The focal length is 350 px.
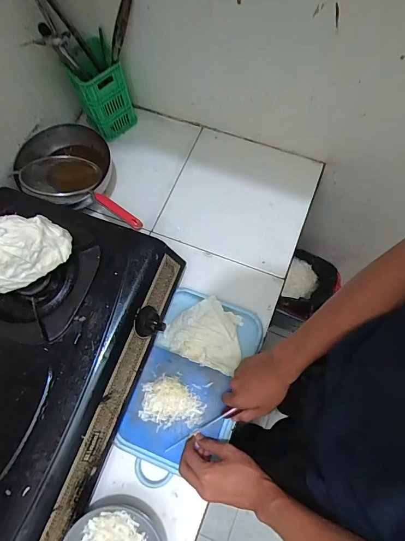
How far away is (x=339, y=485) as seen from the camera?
1.271ft

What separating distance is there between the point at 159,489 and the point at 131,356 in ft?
0.76

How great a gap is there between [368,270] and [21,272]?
494 mm

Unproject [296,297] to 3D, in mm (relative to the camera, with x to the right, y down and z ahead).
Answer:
(310, 87, 1136)

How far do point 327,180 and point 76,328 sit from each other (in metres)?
0.64

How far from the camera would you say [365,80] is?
57.5 centimetres

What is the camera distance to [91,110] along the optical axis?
0.72m

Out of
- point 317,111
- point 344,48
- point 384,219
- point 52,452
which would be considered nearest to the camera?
point 52,452

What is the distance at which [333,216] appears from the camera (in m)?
0.93

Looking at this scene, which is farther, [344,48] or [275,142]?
[275,142]

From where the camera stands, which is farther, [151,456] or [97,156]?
[97,156]

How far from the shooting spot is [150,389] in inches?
23.60

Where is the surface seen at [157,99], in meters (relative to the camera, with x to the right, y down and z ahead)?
(-0.102, -0.389, 0.785)

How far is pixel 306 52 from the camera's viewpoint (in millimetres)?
597

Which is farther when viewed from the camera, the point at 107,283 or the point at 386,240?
the point at 386,240

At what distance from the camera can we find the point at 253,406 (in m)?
0.55

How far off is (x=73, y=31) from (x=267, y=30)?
36.3 cm

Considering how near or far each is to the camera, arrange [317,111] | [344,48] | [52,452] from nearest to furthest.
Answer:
1. [52,452]
2. [344,48]
3. [317,111]

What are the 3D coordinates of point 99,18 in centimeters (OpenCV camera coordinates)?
(-19.2, -46.6, 63.9)

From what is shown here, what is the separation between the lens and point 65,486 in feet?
1.68

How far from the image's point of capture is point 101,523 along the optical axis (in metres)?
0.54

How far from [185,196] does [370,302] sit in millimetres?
456

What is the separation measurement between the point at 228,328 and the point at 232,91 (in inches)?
19.09
